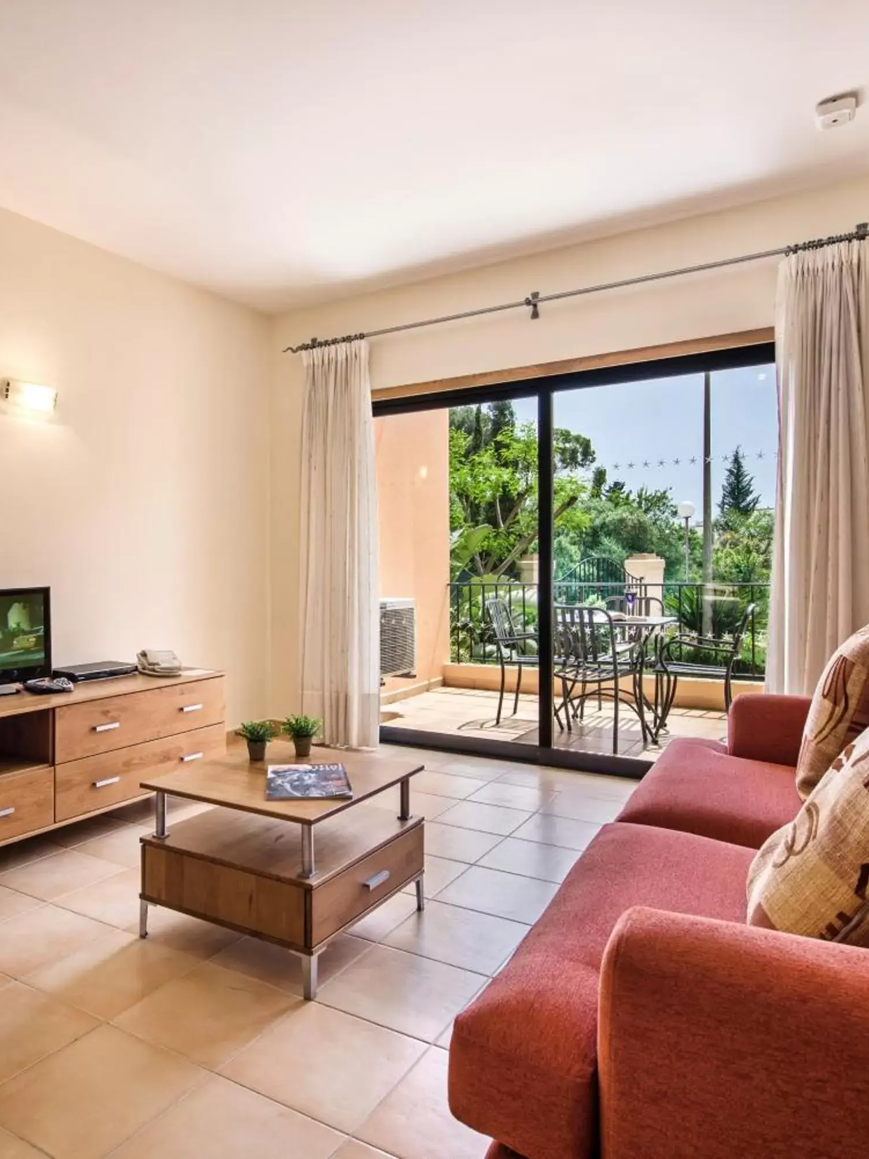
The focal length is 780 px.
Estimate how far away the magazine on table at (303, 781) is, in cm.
235.4
